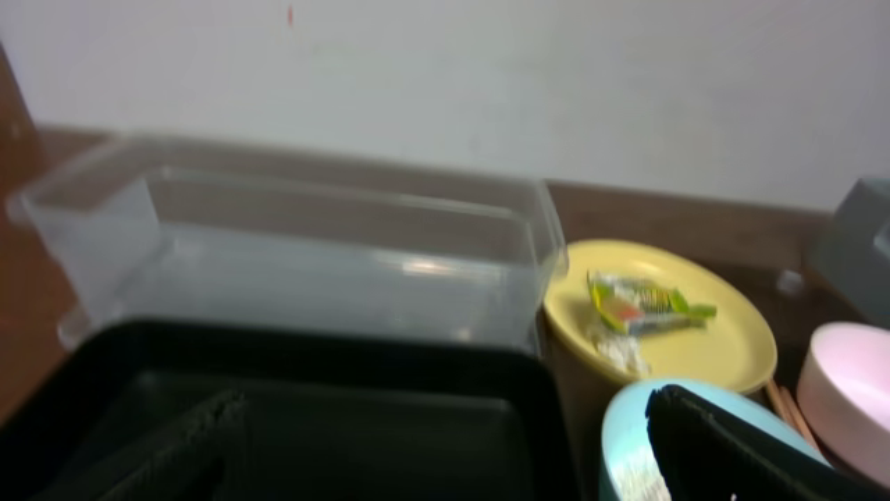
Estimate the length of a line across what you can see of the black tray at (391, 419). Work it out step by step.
Real size ~ 27.0 cm
Edges: (19, 411), (558, 410)
Size in pixels = sqrt((558 - 19)**2 + (411 - 410)**2) = 539 px
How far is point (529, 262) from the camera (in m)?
0.33
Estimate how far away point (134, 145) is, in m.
0.33
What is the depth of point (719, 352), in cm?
35.0
